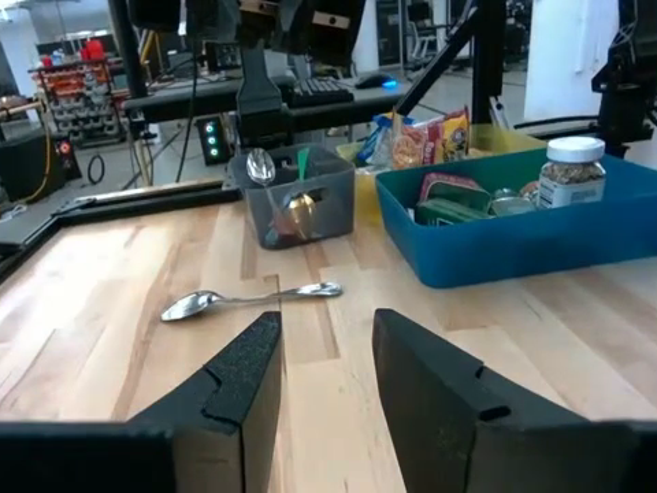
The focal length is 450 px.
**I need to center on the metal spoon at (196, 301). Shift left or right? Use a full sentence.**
Measured against the claw, the metal spoon at (196, 301) lies left.

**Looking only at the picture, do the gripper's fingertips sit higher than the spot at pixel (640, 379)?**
Yes.

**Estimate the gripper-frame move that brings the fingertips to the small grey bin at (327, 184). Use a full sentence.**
In the end effector's own frame, reaching the small grey bin at (327, 184) takes a move of 1.4 inches right, 1.9 inches down and 16.6 inches forward.

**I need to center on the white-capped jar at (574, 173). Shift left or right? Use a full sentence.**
Measured against the claw, the white-capped jar at (574, 173) lies right.

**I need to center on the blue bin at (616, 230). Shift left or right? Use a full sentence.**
Measured against the claw, the blue bin at (616, 230) lies right.

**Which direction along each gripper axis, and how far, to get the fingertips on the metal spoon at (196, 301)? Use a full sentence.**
In the end effector's frame, the offset from the fingertips to the metal spoon at (196, 301) is 4.0 inches left, 5.7 inches down and 11.9 inches forward.

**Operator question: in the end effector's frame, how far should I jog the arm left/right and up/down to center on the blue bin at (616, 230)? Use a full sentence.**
To center the blue bin at (616, 230) on the tool axis, the gripper moves 11.2 inches right and 2.4 inches down.

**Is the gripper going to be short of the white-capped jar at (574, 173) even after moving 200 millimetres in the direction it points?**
Yes

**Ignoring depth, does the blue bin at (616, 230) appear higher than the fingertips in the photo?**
Yes.

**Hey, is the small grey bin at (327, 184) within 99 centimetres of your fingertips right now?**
Yes

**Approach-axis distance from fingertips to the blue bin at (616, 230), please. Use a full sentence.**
The along-axis distance from the fingertips to the blue bin at (616, 230) works out to 11.1 inches.

